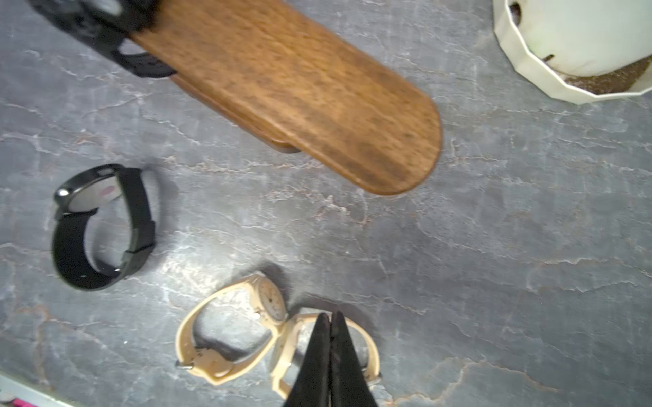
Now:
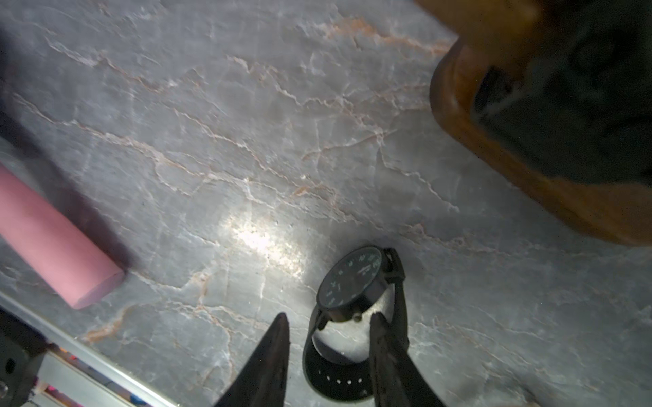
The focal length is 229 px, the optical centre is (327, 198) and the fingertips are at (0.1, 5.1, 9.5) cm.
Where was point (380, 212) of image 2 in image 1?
[143, 150]
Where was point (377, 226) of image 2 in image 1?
[141, 160]
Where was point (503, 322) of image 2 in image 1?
[238, 220]
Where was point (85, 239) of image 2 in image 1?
out of view
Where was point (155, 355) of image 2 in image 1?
out of view
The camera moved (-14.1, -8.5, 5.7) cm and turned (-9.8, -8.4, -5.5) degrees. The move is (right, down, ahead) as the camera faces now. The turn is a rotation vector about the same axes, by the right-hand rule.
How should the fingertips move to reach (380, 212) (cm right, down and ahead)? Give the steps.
Match in image 1: (143, 150)
Lens distortion: small
With the camera's turn undone = (143, 150) rotated by (9.8, 8.4, 5.5) degrees = (191, 99)
Parallax in x = 191 - 380 = -189 px
Pixels from centre = 191 - 327 = -136 px
Depth = (focal length · move right - pixels from centre · move ahead) / parallax = (229 · (-14.1) - (-136) · 5.7) / (-189) = (-3228.9 - (-775.2)) / (-189) = -2453.7 / (-189) = 13.0 cm
Right of the camera = (x - centre x) · depth / focal length = (380 - 327) · 13.0 / 229 = 3.0 cm
Down from the camera = (y - centre y) · depth / focal length = (212 - 198) · 13.0 / 229 = 0.8 cm
Offset = (right, down, depth) - fingertips = (3.0, 0.8, 13.0) - (0.1, 5.1, 9.5) = (2.9, -4.3, 3.5) cm
Would the fingertips close on that exact spot? no
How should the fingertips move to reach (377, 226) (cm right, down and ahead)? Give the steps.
Match in image 1: (141, 160)
Lens distortion: small
With the camera's turn undone = (141, 160) rotated by (9.8, 8.4, 5.5) degrees = (190, 109)
Parallax in x = 190 - 377 = -187 px
Pixels from centre = 190 - 327 = -137 px
Depth = (focal length · move right - pixels from centre · move ahead) / parallax = (229 · (-14.1) - (-137) · 5.7) / (-187) = (-3228.9 - (-780.9)) / (-187) = -2448 / (-187) = 13.1 cm
Right of the camera = (x - centre x) · depth / focal length = (377 - 327) · 13.1 / 229 = 2.9 cm
Down from the camera = (y - centre y) · depth / focal length = (226 - 198) · 13.1 / 229 = 1.6 cm
Offset = (right, down, depth) - fingertips = (2.9, 1.6, 13.1) - (0.1, 5.1, 9.5) = (2.8, -3.5, 3.6) cm
Would the fingertips close on that exact spot? no
